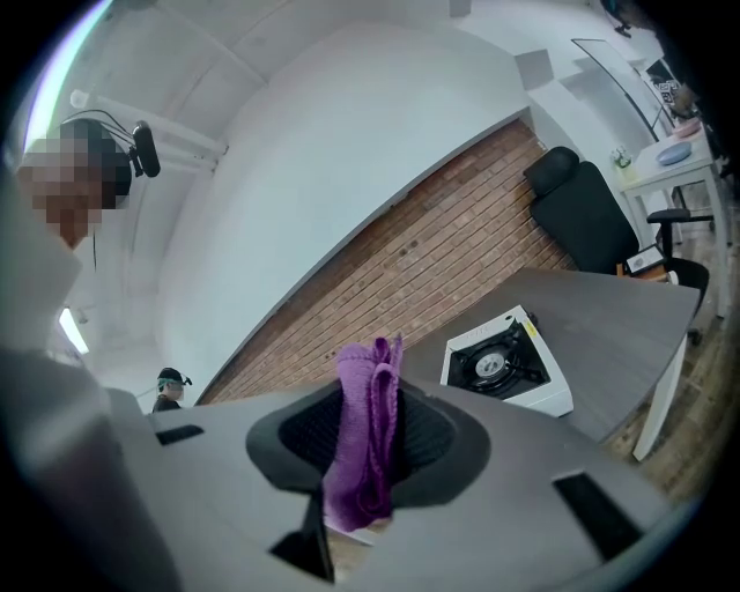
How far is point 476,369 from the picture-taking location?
0.345 m

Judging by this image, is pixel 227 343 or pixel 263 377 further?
pixel 263 377

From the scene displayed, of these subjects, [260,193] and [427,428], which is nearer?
[427,428]

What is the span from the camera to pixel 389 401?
0.086 meters

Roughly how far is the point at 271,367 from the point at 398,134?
6.064 feet

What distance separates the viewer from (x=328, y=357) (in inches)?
44.66

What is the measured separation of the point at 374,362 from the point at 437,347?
2.425 ft

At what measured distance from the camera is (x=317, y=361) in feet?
3.829

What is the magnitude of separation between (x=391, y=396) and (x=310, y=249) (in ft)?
2.986

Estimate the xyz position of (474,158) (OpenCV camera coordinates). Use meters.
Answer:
(0.576, -0.727, 0.714)

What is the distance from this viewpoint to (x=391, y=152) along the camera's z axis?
703 mm

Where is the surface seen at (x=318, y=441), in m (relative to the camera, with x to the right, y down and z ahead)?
(-0.025, 0.074, 0.069)

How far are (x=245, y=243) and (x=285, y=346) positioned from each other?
2.623ft

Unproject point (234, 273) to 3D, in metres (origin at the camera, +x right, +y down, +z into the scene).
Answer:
(-0.974, -0.144, 1.081)

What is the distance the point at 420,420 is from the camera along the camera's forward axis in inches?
2.81

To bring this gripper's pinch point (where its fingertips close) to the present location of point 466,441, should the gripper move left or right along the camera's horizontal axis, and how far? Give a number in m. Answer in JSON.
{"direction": "right", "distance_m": 0.039}

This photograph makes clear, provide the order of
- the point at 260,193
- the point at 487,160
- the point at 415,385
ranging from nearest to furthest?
the point at 415,385 < the point at 487,160 < the point at 260,193

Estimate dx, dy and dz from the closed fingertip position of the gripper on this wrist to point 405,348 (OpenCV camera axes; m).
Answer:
(0.225, 0.271, 0.871)

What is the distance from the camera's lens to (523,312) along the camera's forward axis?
1.241ft

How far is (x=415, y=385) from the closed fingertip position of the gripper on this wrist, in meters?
0.038

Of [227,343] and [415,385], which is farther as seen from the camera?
[227,343]

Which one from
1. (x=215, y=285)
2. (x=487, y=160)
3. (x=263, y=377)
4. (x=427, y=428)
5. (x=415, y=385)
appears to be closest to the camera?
(x=427, y=428)

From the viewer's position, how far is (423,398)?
7.4 cm

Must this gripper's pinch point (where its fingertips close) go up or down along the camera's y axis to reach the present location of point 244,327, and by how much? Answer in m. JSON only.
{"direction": "down", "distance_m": 0.208}

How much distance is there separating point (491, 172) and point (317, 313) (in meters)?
1.326

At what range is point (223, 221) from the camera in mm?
1047

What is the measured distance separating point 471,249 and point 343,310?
2.601ft
